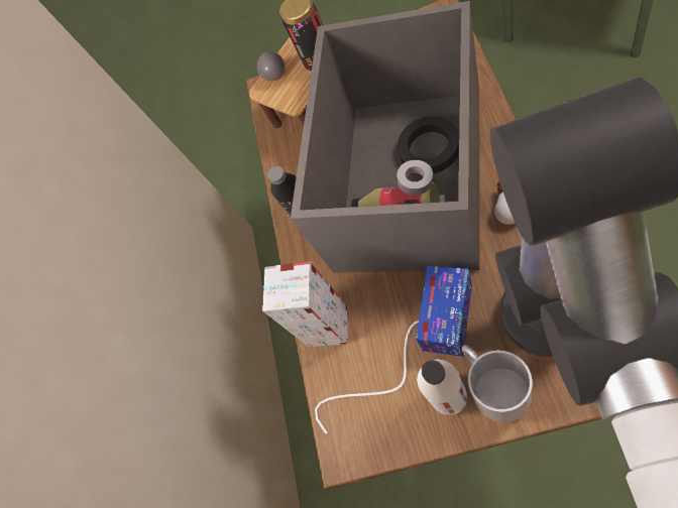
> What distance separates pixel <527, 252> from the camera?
618 mm
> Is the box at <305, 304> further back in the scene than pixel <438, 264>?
No
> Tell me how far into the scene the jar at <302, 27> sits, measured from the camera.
996 mm
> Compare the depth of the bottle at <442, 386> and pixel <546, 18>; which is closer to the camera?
The bottle at <442, 386>
